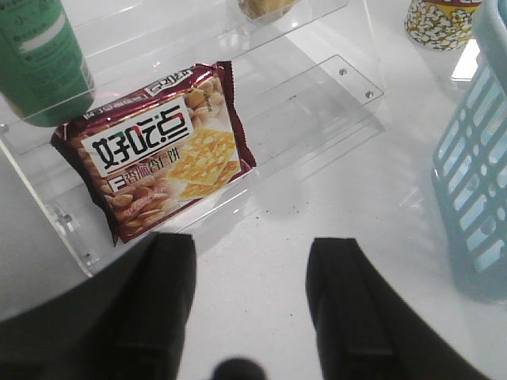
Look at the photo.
Cutting a taut straight cable from the camera to each object, which object, the popcorn cup or the maroon biscuit packet near (x=150, y=152), gets the shorter cable?
The maroon biscuit packet

If this photo were mirrored by mistake, on which side of the popcorn cup would the maroon biscuit packet near (x=150, y=152) appear, right or left?
Right

If the maroon biscuit packet near (x=150, y=152) were packed so it is in the same image column as the popcorn cup, would that mean pushing it right?
Yes

